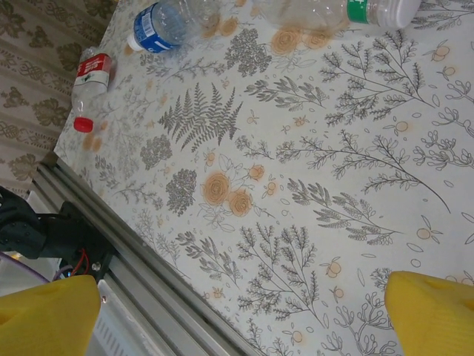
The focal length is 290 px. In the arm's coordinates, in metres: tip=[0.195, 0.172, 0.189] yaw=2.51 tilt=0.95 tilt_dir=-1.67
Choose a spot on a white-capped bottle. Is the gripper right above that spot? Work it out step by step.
White-capped bottle: at (324, 15)
Spot straight below the gripper: (367, 280)
Error right in the image ~ 0.006 m (measured parallel to the ground, though from here the point appears left of the landing spot)
Error up in the image ~ 0.248 m
Image right, in the arm's axes = (cos(yaw), sin(yaw)) = (cos(2.51), sin(2.51)) = (-0.807, 0.590)
Image up, in the arm's axes = (-sin(yaw), cos(yaw)) = (-0.590, -0.807)
Move = error right * image right + error up * image up = 0.006 * (-0.807, 0.590) + 0.248 * (-0.590, -0.807) = (-0.151, -0.197) m
Goal = tip + move = (0.195, 0.172) + (-0.151, -0.197) = (0.044, -0.025) m
Distance to move = sqrt((-0.151)**2 + (-0.197)**2) = 0.248 m
Lined up (within 0.02 m)? 0.248 >= 0.02, so no
